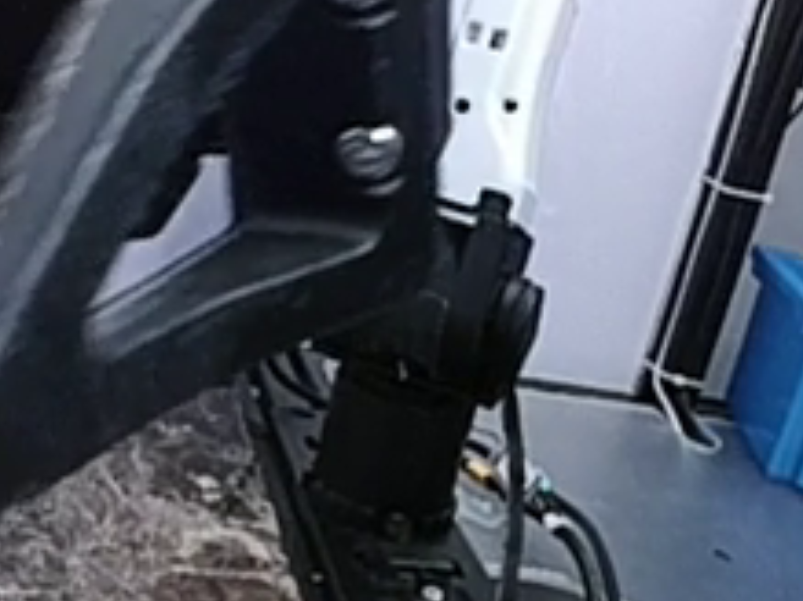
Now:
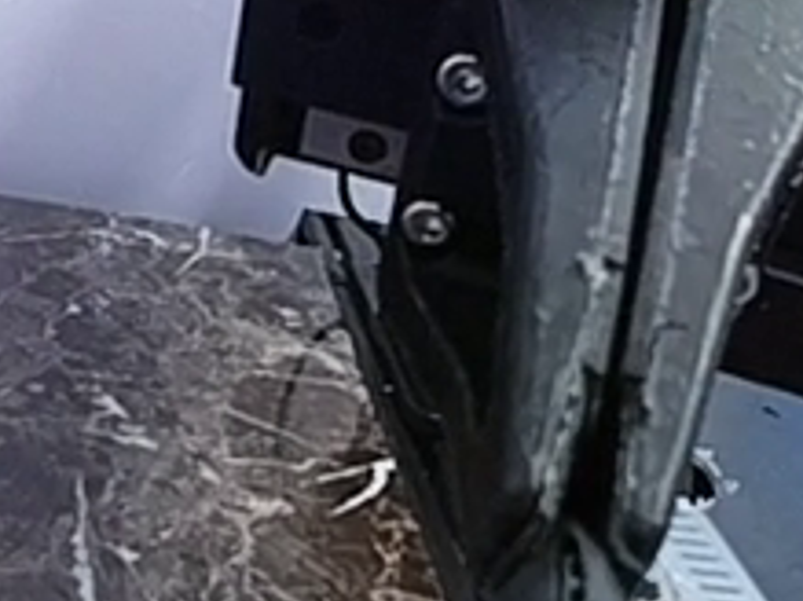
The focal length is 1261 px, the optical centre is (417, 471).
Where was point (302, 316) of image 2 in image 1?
[221, 486]
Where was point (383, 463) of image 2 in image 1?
out of view
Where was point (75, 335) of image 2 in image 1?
out of view
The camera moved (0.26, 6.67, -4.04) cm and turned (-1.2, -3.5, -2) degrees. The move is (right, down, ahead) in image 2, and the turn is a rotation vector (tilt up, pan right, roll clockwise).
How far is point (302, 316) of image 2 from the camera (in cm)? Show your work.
Match in image 1: (221, 486)
Lens distortion: small
Corrected for the turn = (221, 486) rotated by (1.2, 3.5, 2) degrees = (299, 454)
Disparity in y = 454 - 316 = 138 px
Pixels from centre = 454 - 471 = -17 px
Depth = (focal length * move down - pixels from centre * move ahead) / disparity = (1261 * 6.67 - (-17) * (-4.04)) / 138 = (8410.87 - 68.68) / 138 = 8342.19 / 138 = 60.5 cm
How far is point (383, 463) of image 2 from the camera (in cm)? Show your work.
Match in image 1: out of view, so can't triangulate
Estimated depth ~ 47.8 cm
